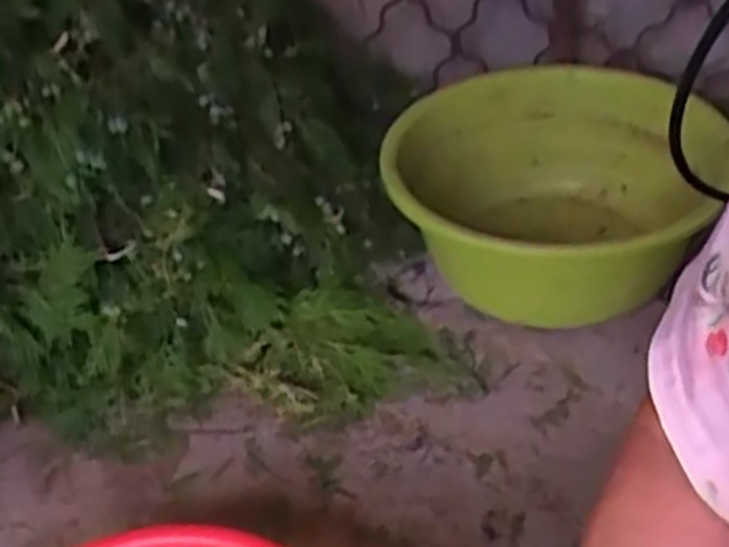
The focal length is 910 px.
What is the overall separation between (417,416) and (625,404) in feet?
0.810

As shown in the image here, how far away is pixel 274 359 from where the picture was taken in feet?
3.833

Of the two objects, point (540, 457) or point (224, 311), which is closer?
point (540, 457)

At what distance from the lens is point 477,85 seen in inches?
53.88

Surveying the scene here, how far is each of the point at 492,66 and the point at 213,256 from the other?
1.893ft

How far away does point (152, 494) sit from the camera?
104.6 centimetres

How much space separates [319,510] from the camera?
1.000 metres

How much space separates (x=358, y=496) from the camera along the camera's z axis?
1006mm

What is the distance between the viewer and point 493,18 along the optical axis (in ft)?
4.874

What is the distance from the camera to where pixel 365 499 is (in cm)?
100.2

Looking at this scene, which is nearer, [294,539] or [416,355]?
[294,539]

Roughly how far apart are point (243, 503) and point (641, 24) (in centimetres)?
96.3

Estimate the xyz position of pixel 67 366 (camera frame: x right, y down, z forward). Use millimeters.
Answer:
(-371, 117, 1158)

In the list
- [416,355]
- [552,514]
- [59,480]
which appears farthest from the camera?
[416,355]

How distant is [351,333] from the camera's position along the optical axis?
120.6 cm

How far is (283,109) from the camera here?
4.344 feet

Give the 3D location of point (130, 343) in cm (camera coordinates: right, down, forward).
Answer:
(-28.2, 8.5, 111.3)

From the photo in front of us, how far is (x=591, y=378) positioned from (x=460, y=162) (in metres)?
0.385

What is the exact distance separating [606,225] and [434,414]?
443 millimetres

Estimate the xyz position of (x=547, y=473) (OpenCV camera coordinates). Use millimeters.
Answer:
(203, 223, 1010)

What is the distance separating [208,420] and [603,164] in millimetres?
704

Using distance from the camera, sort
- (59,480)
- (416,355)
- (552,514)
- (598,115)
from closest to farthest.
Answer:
(552,514) < (59,480) < (416,355) < (598,115)

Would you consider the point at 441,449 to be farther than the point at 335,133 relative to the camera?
No
